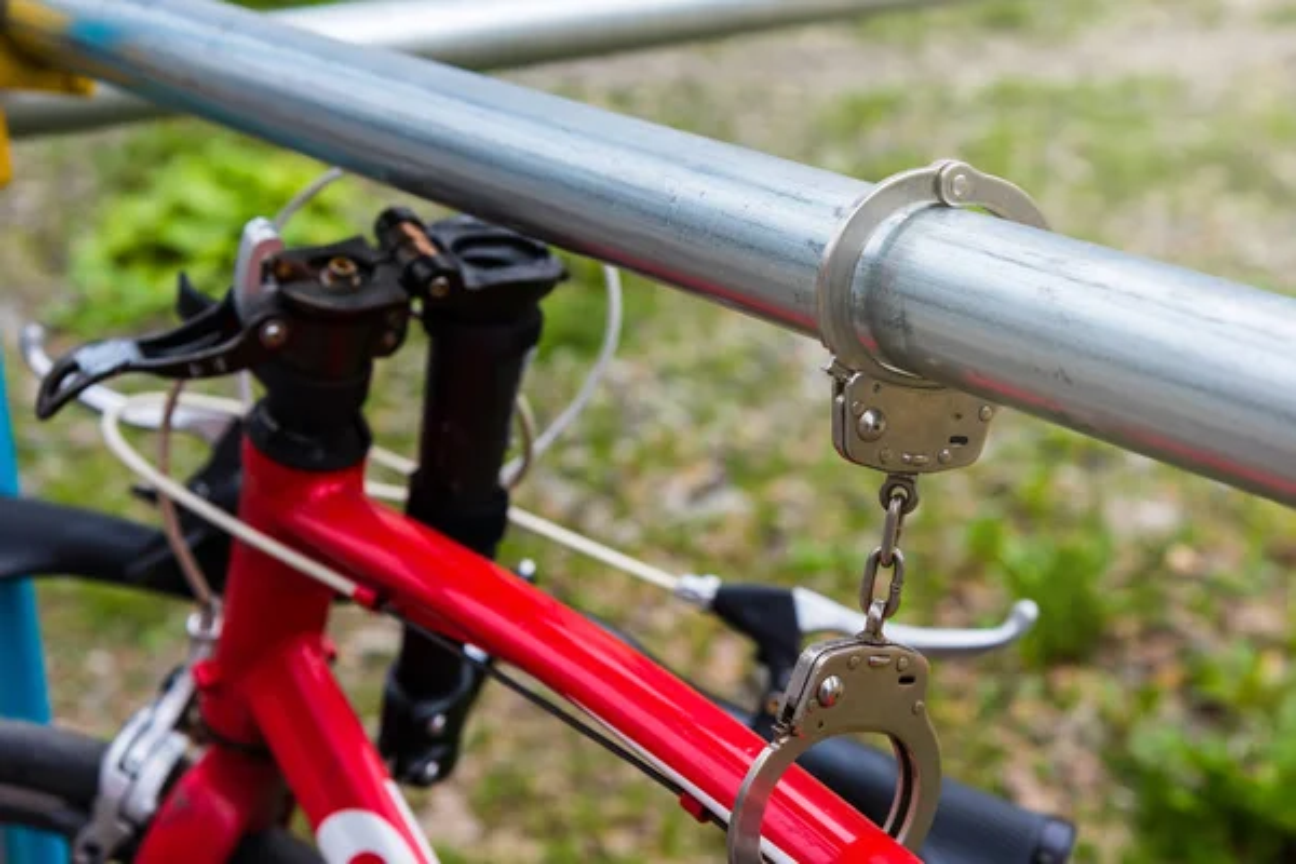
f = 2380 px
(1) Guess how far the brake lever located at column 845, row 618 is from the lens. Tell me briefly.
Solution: Measured from the camera, the brake lever located at column 845, row 618 is 898 mm away.
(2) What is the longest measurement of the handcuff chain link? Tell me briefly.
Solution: The overall length of the handcuff chain link works out to 46 mm.
